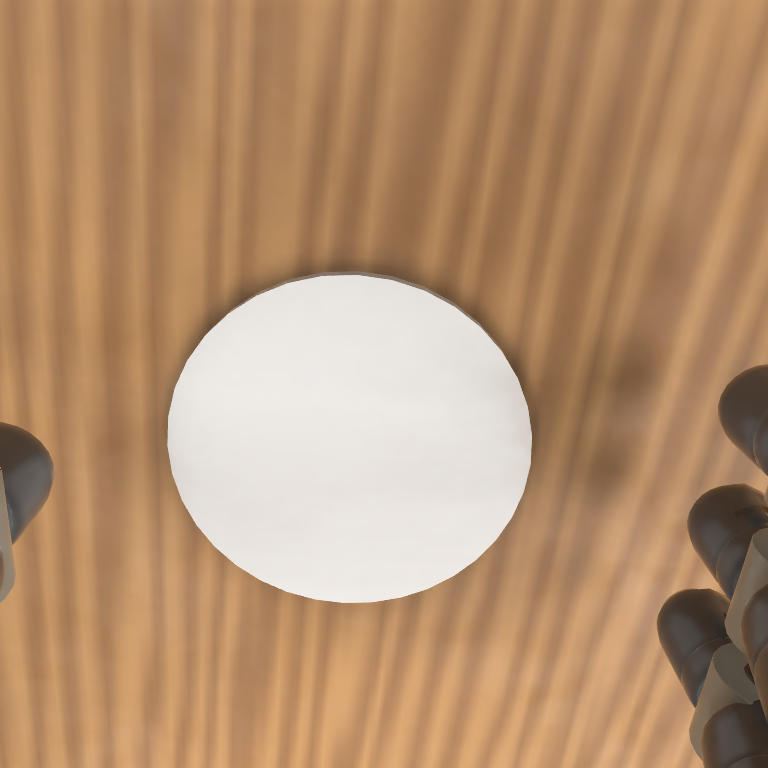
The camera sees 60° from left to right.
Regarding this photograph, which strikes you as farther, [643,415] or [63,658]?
[63,658]

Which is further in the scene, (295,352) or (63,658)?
(63,658)

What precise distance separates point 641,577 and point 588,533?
0.025 metres

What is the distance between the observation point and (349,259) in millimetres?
177

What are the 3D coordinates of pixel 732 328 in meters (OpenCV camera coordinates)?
(0.097, -0.015, 0.183)

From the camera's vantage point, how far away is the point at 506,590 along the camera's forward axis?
0.707 ft

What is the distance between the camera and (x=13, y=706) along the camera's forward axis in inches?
9.27

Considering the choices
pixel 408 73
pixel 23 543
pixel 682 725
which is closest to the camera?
pixel 408 73

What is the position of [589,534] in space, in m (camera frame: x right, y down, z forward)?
(0.065, 0.047, 0.207)

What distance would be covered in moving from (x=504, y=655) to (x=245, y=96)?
0.190 metres

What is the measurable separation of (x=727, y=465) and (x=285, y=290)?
0.460 ft

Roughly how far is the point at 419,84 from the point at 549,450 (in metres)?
0.108

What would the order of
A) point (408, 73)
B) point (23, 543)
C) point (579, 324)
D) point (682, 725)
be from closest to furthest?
point (408, 73) → point (579, 324) → point (23, 543) → point (682, 725)

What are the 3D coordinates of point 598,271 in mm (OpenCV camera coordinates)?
(58, -30, 178)

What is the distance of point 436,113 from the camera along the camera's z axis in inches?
6.46

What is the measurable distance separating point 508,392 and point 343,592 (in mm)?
83

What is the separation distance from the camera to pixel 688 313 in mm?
182

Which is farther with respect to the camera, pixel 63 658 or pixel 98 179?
pixel 63 658

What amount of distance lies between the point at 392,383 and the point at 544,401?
1.79 inches

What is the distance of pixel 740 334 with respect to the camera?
0.603ft

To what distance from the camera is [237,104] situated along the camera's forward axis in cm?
16.4

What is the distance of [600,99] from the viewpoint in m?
0.163

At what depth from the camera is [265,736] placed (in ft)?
0.786
